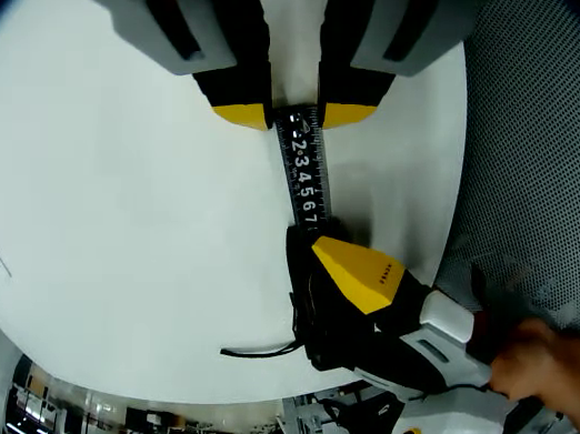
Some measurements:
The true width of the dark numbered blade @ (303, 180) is 2 cm.
